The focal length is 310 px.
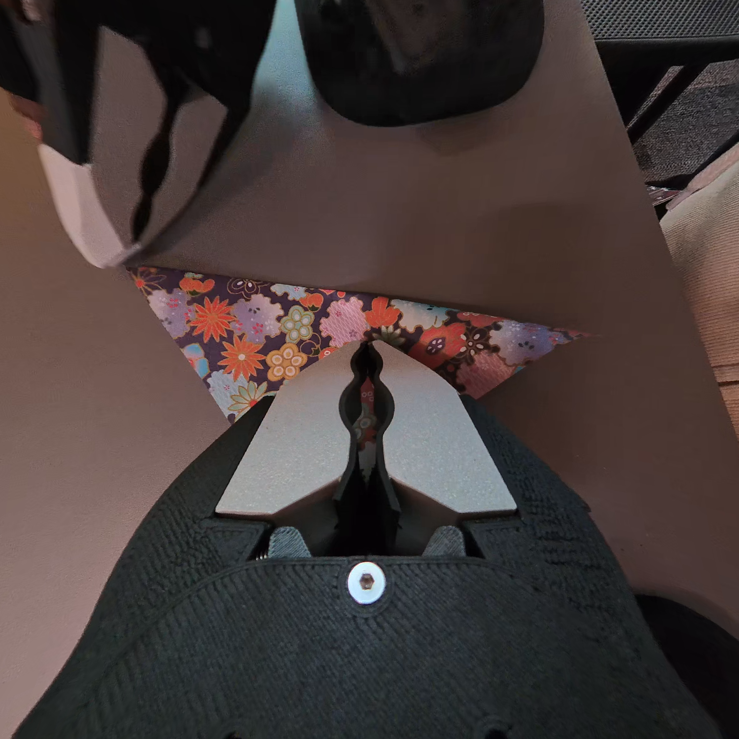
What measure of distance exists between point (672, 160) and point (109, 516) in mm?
1504

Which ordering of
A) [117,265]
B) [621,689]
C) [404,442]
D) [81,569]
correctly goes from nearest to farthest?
[621,689] → [404,442] → [81,569] → [117,265]

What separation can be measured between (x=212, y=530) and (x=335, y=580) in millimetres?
27

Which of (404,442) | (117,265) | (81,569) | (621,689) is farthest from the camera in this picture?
(117,265)

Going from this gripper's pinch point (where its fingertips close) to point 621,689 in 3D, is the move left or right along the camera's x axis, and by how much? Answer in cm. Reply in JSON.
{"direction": "right", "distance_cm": 3.3}

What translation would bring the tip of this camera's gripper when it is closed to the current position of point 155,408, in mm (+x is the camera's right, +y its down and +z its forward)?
(-99, 28, 2)

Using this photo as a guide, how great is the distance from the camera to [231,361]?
0.148m

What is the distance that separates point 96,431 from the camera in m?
0.144

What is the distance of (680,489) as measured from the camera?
131 millimetres

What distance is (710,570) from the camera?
0.410ft

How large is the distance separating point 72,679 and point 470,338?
13.2 cm

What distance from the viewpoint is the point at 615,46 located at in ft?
0.734

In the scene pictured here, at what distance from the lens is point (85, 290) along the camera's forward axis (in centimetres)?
15.6

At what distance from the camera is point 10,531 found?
137 millimetres

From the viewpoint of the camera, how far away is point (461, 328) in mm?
132

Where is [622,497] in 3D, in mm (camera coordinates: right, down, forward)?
(107, 54, 131)

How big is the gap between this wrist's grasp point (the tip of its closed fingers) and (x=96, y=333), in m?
0.134

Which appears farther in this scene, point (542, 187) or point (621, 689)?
point (542, 187)

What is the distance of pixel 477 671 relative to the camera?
41 mm

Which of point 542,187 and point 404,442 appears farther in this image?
point 542,187

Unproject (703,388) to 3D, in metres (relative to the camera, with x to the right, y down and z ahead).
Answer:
(0.148, 0.008, 0.138)

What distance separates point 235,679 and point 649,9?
415 millimetres

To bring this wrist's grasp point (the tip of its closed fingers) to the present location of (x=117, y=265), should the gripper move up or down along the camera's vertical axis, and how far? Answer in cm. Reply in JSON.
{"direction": "up", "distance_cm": 4.4}

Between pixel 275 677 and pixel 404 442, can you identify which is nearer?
pixel 275 677

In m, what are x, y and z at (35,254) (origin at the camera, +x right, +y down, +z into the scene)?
(-0.173, -0.060, 0.161)

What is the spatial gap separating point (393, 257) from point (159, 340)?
121mm
